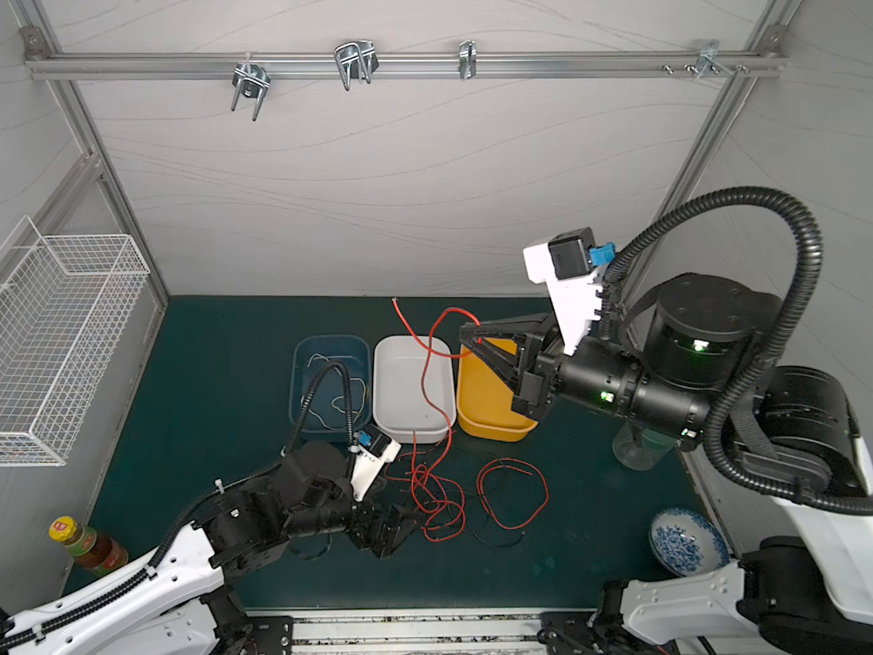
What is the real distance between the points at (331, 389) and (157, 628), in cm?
55.8
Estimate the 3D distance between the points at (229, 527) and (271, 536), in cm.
4.6
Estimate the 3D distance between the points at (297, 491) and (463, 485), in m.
0.47
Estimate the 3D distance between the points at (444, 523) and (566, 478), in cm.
25.7
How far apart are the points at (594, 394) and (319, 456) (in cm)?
31.2
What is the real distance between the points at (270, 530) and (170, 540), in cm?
10.3
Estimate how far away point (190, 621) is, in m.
0.61
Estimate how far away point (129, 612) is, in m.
0.45
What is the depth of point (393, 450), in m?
0.64
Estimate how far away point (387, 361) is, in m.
1.08
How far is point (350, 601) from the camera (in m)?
0.79
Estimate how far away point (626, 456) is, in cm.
95.3
